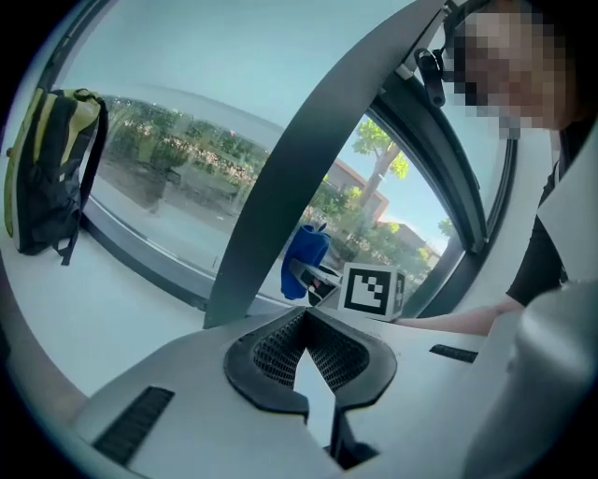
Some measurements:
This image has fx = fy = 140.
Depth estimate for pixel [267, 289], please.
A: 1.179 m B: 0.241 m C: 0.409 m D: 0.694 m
C
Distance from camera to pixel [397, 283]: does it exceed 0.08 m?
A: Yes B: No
A
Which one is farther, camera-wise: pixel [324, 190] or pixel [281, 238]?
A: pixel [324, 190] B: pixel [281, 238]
A
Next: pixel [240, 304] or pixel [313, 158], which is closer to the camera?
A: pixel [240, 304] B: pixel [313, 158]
B
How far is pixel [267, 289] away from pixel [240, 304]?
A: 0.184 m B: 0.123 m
A
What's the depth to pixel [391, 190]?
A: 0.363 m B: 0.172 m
A
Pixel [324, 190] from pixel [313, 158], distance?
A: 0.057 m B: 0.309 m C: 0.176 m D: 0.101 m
C
